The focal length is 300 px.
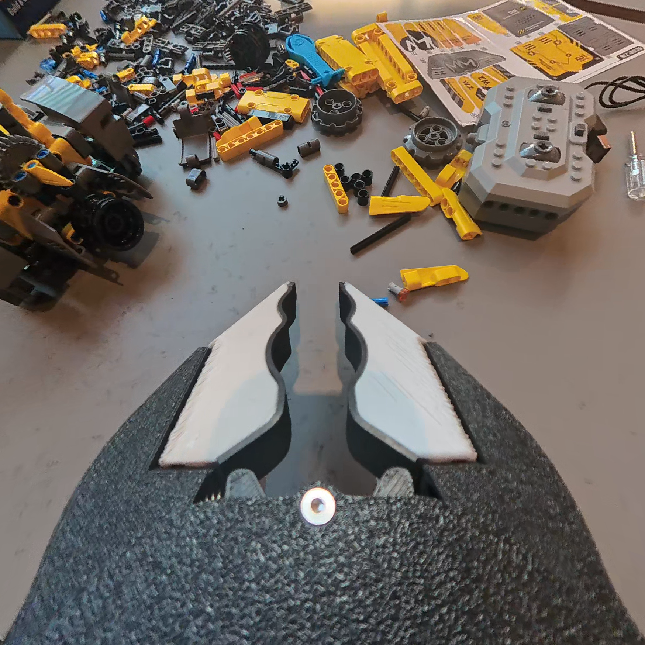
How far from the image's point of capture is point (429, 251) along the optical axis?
186 millimetres

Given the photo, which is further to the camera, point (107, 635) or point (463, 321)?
point (463, 321)

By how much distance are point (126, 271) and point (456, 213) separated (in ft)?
0.715

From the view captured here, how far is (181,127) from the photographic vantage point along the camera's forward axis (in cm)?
22.9

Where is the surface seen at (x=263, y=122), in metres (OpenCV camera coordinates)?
(-0.049, -0.164, 0.238)

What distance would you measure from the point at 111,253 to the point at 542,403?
275 mm

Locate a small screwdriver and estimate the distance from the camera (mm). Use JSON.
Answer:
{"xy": [635, 172], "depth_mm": 190}

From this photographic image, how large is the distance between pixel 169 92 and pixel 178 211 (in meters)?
0.130

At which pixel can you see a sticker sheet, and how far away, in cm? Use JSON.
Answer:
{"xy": [503, 46], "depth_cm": 25.5}

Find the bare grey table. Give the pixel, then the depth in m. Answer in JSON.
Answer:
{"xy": [541, 345], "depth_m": 0.161}

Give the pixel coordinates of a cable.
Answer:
[633, 92]

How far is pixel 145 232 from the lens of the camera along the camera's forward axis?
208 mm

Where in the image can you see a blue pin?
[379, 300]

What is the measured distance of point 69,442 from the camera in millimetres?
158

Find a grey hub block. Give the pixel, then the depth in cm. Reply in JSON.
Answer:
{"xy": [534, 165], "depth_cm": 15.7}

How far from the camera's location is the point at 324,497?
56 millimetres

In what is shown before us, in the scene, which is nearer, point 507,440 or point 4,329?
point 507,440

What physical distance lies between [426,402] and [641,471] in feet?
0.460

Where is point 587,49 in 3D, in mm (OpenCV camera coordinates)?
(223, -231, 246)

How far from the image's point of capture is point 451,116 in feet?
0.754

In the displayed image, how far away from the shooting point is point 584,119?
173mm

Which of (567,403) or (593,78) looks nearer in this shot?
(567,403)

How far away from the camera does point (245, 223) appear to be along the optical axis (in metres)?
0.205
